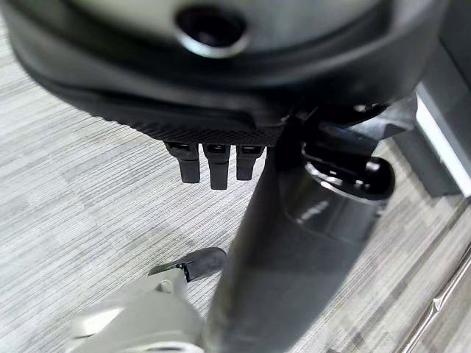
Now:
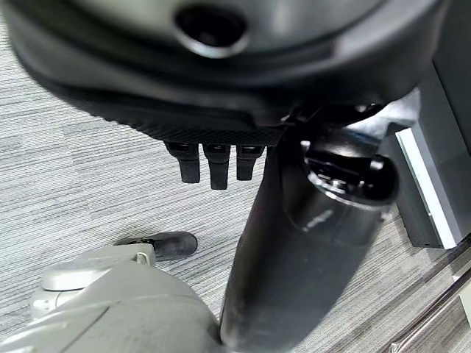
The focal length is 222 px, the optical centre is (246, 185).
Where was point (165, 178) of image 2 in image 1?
[176, 197]
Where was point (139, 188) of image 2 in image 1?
[154, 214]
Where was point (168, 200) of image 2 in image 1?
[184, 218]
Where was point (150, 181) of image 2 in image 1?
[162, 204]
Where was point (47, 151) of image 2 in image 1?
[56, 202]
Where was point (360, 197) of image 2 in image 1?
on the gripper
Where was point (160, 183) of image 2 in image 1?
[173, 203]
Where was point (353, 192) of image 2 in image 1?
on the gripper
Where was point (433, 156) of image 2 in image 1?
[437, 104]
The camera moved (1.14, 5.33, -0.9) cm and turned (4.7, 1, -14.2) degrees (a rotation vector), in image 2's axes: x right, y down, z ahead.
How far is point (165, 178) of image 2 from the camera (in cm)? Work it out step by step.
Match in image 1: (176, 197)
Lens distortion: small
Corrected for the turn = (176, 197) rotated by (-4.7, -1, 14.2) degrees = (168, 197)
Parallax in y = 197 - 178 = 19 px
Pixels from centre = 197 - 185 = 12 px
Depth = (focal length * move down - pixels from centre * move ahead) / parallax = (222 * 5.33 - 12 * (-0.9)) / 19 = (1183.26 - (-10.8)) / 19 = 1194.06 / 19 = 62.8 cm
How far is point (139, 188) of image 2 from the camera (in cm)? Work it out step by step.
Match in image 1: (154, 214)
Lens distortion: small
Corrected for the turn = (154, 214) rotated by (-4.7, -1, 14.2) degrees = (142, 208)
Parallax in y = 208 - 188 = 20 px
Pixels from centre = 208 - 185 = 23 px
Depth = (focal length * move down - pixels from centre * move ahead) / parallax = (222 * 5.33 - 23 * (-0.9)) / 20 = (1183.26 - (-20.7)) / 20 = 1203.96 / 20 = 60.2 cm
